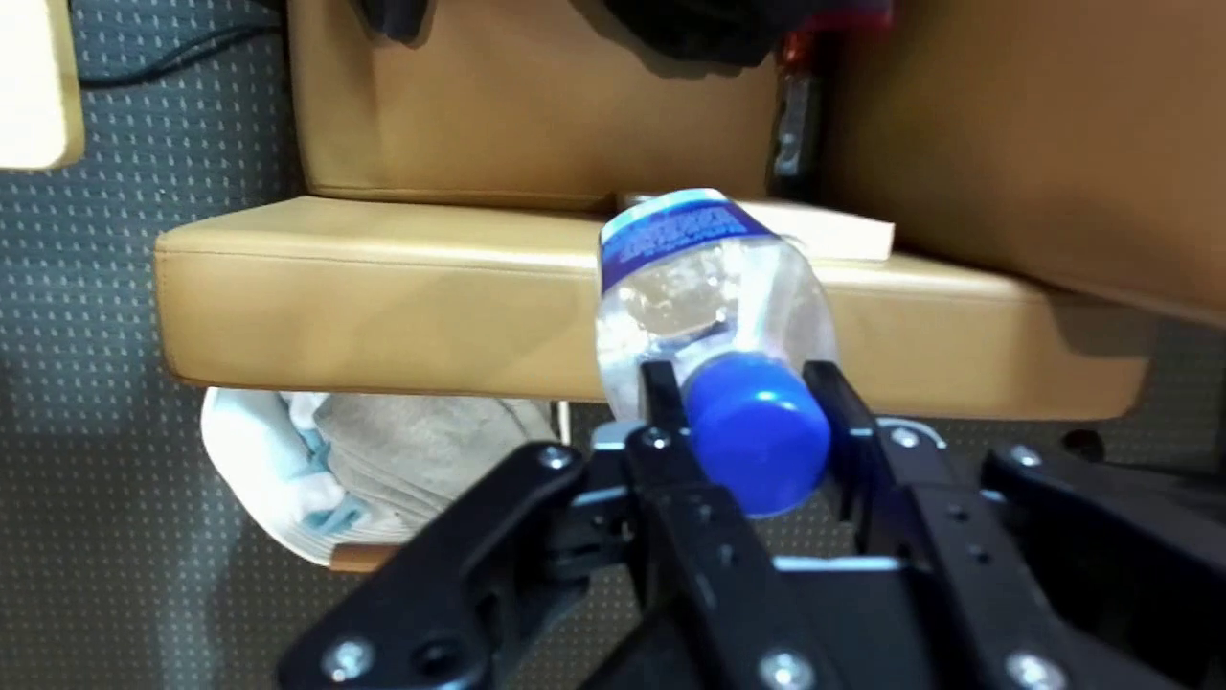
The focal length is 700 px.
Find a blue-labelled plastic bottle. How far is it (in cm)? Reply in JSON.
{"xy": [709, 297], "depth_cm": 17.9}
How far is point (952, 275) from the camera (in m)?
0.466
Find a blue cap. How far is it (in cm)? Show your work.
Location: (761, 441)
Edges: (708, 361), (805, 500)
Size in the image = √((805 − 708)² + (500 − 361)²) = 169 px
Physical size ≈ 3.7 cm
Depth = focal length × physical size / size in the image = 700 × 3.7 / 169 = 15.3 cm
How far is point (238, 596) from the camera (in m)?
1.243
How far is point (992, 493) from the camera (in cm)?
12.2
